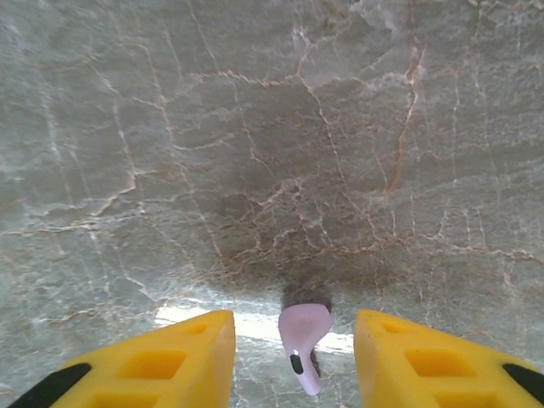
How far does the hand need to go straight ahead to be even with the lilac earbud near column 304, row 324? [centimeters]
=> 1.0 centimeters
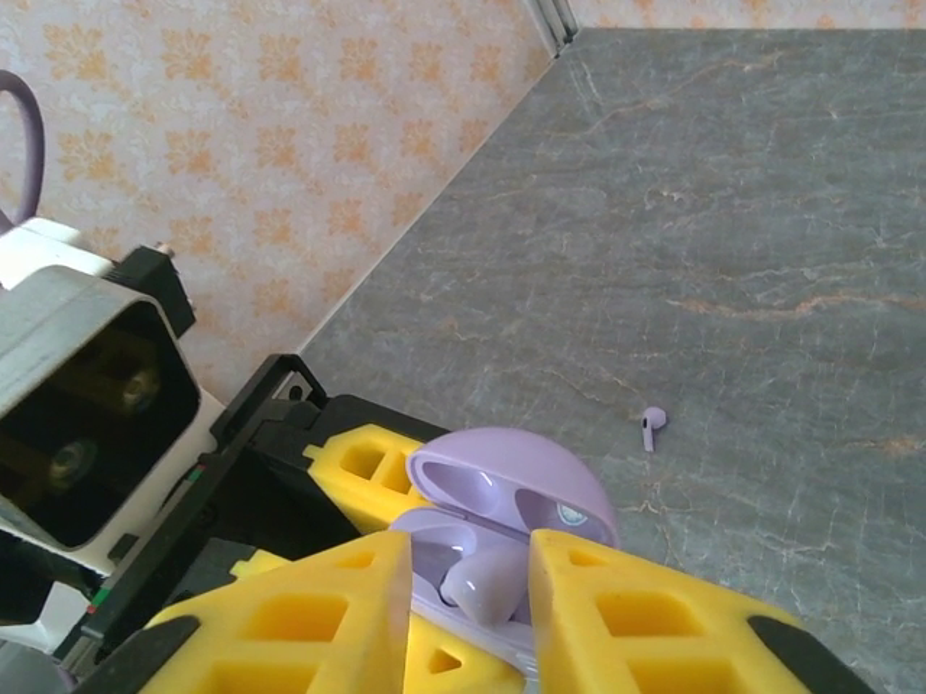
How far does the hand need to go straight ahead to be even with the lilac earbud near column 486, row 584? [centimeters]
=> 1.0 centimeters
